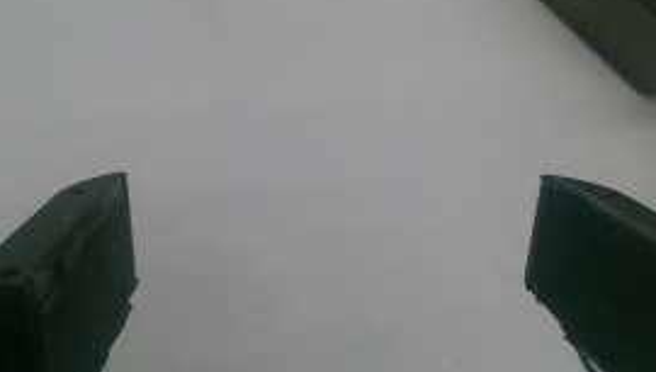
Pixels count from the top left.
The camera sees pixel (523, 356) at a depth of 6.9 inches.
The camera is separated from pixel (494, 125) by 10.2 inches.
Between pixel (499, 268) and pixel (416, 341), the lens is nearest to pixel (416, 341).
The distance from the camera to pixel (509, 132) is 10.2 inches.
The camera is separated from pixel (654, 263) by 3.1 inches.
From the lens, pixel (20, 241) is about 2.8 inches away.
